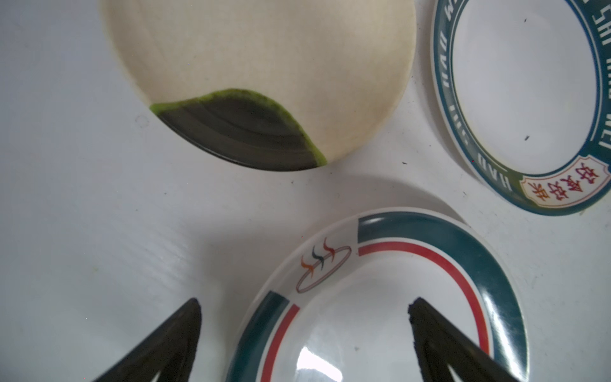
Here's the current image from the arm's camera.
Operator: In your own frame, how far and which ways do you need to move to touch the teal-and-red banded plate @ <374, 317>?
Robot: Right by 4.3cm, then down by 3.8cm, then forward by 2.1cm.
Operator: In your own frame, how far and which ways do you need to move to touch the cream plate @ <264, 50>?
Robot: Left by 2.2cm, then up by 9.7cm, then forward by 7.3cm.
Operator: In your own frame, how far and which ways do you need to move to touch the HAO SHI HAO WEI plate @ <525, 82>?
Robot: Right by 15.8cm, then up by 8.1cm, then forward by 10.5cm.
